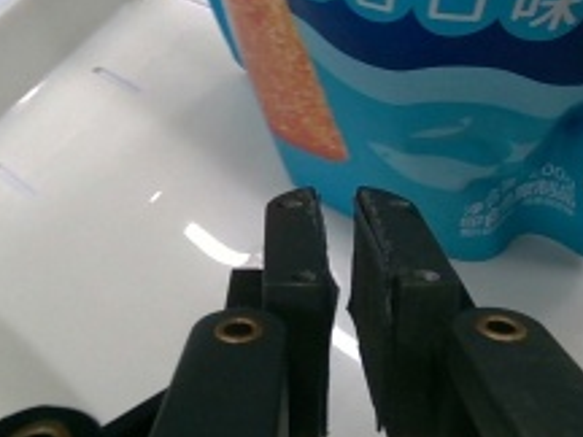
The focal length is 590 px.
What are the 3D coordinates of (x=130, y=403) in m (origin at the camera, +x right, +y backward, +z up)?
(-0.051, -0.187, -0.059)

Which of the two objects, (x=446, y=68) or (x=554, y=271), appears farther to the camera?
(x=554, y=271)

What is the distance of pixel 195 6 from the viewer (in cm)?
28.3

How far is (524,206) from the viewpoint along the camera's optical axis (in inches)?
6.64

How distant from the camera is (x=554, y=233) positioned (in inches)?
6.84

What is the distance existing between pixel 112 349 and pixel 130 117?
0.104 metres

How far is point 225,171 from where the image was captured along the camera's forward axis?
0.743ft

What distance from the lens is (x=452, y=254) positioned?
0.181 m

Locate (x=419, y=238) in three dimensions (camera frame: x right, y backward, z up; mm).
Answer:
(19, -88, -3)

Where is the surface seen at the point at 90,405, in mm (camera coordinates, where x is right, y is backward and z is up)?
(-65, -190, -61)

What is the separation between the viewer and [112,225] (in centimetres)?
22.6

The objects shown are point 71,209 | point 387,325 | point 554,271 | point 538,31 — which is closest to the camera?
point 387,325

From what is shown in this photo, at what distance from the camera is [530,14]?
0.098 metres

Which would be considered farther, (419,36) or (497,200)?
(497,200)

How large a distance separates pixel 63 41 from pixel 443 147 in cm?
21.1

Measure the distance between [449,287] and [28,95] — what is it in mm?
251

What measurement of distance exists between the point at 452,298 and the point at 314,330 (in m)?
0.019

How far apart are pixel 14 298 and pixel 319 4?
16.4 cm

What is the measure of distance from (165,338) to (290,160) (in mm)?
73

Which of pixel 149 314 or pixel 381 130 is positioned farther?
pixel 149 314

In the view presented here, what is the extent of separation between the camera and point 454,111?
0.406ft

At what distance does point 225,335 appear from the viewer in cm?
7.2

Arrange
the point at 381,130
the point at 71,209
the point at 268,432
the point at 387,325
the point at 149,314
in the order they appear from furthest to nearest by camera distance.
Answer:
the point at 71,209 → the point at 149,314 → the point at 381,130 → the point at 387,325 → the point at 268,432
